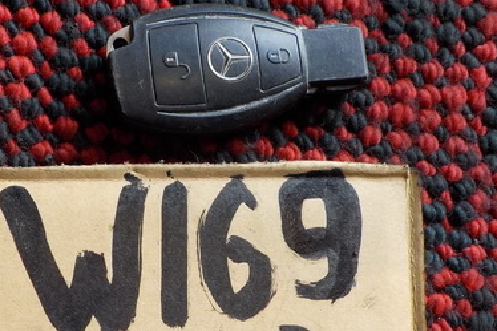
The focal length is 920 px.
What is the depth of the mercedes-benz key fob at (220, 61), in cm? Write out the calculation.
Opposite edges: (108, 68), (369, 68)
True span ~ 7.7 cm
Span in pixels = 369 - 108 = 261 px
Depth = focal length * true span / span in pixels = 920 * 7.7 / 261 = 27.1 cm
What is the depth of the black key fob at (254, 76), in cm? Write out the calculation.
Opposite edges: (110, 81), (366, 48)
True span ~ 7.6 cm
Span in pixels = sqrt((366 - 110)**2 + (81 - 48)**2) = 258 px
Depth = focal length * true span / span in pixels = 920 * 7.6 / 258 = 27.1 cm
